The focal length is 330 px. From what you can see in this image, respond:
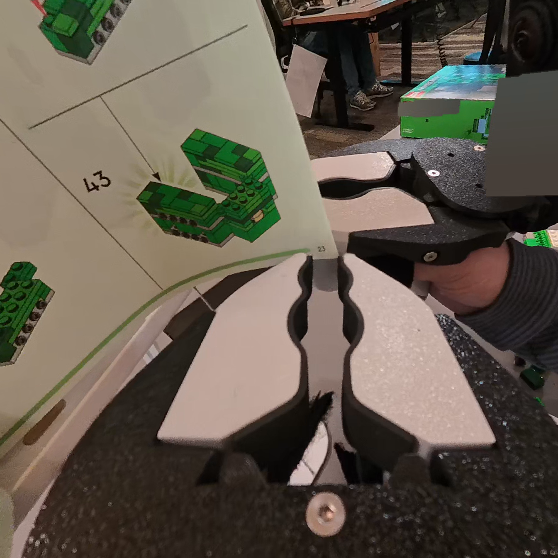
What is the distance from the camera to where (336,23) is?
7.358 feet

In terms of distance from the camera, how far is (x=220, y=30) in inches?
4.14

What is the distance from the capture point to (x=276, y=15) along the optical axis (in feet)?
8.78

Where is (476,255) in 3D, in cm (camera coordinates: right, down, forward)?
(10.8, -1.3, 16.8)

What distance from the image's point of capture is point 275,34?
2.84m

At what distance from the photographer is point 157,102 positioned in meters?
0.12

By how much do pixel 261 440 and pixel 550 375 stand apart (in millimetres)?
307

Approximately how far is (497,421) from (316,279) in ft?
0.38

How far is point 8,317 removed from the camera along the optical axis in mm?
142

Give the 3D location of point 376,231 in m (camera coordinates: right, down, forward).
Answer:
(0.045, -0.021, 0.143)

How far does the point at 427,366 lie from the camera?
0.07m

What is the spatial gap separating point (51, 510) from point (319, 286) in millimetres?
141

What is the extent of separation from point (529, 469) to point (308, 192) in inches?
4.27

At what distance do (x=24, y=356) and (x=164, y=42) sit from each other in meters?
0.13

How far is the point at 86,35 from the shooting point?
10.8cm

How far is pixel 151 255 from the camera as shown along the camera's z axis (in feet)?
0.54

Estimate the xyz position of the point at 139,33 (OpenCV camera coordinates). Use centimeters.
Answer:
(-4.0, -7.3, 10.7)
